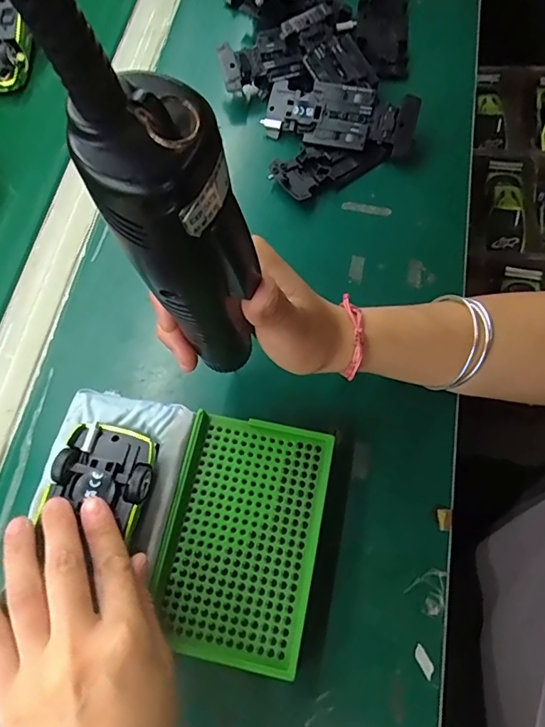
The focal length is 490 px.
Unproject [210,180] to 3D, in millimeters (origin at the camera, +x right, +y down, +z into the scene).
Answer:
(-16, -49, 129)

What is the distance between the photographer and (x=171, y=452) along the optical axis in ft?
1.000

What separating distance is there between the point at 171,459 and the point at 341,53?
365 mm

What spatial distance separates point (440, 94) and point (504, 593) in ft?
1.474

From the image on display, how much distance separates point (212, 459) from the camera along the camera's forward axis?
12.56 inches

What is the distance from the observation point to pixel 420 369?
12.17 inches

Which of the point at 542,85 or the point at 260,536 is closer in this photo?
the point at 260,536

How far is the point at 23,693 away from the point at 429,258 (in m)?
0.365

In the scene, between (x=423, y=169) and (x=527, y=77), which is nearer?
(x=423, y=169)

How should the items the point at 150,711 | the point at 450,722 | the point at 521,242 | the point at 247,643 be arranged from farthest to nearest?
the point at 521,242 > the point at 450,722 > the point at 247,643 > the point at 150,711

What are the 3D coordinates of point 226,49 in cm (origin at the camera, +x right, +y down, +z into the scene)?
(-4.1, -27.8, 43.1)

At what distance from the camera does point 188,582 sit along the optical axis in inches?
11.51

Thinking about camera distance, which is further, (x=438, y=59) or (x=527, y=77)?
(x=527, y=77)

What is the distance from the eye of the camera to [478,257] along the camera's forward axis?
55.2cm

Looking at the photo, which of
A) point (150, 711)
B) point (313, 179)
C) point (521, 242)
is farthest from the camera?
point (521, 242)

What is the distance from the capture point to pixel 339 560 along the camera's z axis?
12.11 inches

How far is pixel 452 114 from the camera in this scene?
1.546ft

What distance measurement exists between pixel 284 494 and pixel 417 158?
0.301m

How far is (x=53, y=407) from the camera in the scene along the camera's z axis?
349 mm

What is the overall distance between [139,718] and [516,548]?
0.234 m

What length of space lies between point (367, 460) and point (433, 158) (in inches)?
10.84

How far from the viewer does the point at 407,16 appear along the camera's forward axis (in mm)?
476

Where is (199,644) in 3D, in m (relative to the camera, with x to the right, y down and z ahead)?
(-0.041, 0.159, 0.277)
